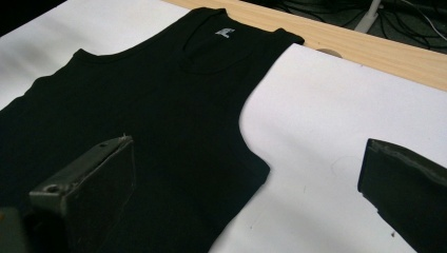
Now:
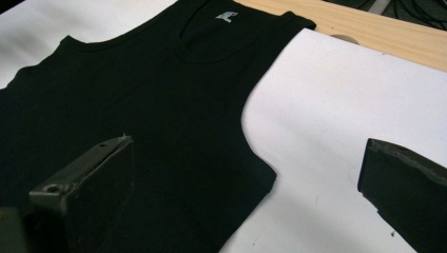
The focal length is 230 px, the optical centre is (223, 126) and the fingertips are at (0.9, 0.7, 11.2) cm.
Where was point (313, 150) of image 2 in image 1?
[302, 147]
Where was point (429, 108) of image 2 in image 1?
[401, 112]
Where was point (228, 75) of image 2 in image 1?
[227, 84]
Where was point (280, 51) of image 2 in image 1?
[273, 63]
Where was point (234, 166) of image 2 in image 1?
[233, 161]
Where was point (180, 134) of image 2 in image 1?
[185, 135]
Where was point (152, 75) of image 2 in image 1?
[158, 84]
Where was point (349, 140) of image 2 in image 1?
[333, 139]
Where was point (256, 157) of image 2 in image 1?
[252, 154]
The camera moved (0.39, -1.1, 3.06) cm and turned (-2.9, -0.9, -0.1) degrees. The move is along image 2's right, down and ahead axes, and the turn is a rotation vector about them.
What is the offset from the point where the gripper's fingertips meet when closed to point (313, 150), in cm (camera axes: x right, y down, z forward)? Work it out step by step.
In image 1: (302, 147)
Lens distortion: small
Without the rotation = (302, 147) rotated by (2.9, 0.9, 0.1) degrees = (306, 136)
Parallax in y = 136 − 150 = -14 px
Pixels from centre = 136 − 126 = 10 px
Depth = (focal length × move down − pixels from centre × move ahead) ÷ parallax = (230 × (-1.1) − 10 × 3.06) ÷ (-14) = (-253 − 30.6) ÷ (-14) = -283.6 ÷ (-14) = 20.3 cm
Right of the camera = (x − centre x) × depth ÷ focal length = (313 − 223) × 20.3 ÷ 230 = 7.9 cm
Down from the camera = (y − centre y) × depth ÷ focal length = (150 − 126) × 20.3 ÷ 230 = 2.1 cm
From the fingertips = (right, down, depth) − fingertips = (7.9, 2.1, 20.3) − (0.9, 0.7, 11.2) = (7.0, 1.4, 9.1) cm
Would closing now pinch that exact spot? no
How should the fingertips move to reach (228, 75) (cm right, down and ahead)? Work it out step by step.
In image 1: (227, 84)
Lens distortion: small
Without the rotation = (227, 84) rotated by (2.9, 0.9, 0.1) degrees = (231, 72)
Parallax in x = 231 − 228 = 3 px, too small to triangulate
Estimated depth ≈ 26.2 cm
Right of the camera = (x − centre x) × depth ÷ focal length = (228 − 223) × 26.2 ÷ 230 = 0.6 cm
Down from the camera = (y − centre y) × depth ÷ focal length = (75 − 126) × 26.2 ÷ 230 = -5.8 cm
From the fingertips = (right, down, depth) − fingertips = (0.6, -5.8, 26.2) − (0.9, 0.7, 11.2) = (-0.3, -6.5, 15.0) cm
Would closing now pinch that exact spot? no
